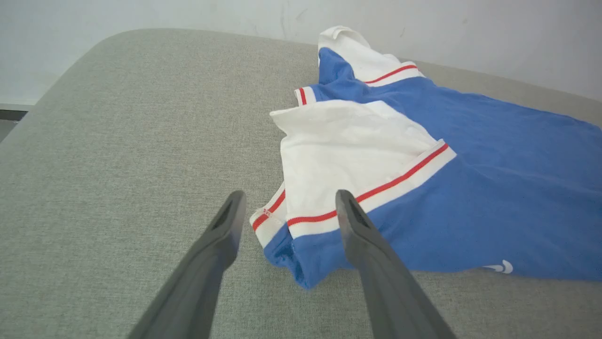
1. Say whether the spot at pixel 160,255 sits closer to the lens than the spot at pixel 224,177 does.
Yep.
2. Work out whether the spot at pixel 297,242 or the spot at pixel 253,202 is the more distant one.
The spot at pixel 253,202.
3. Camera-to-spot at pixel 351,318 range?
153 mm.
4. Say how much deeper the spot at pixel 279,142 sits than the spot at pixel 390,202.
43 mm.
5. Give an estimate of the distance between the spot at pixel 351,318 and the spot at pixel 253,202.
108 mm.
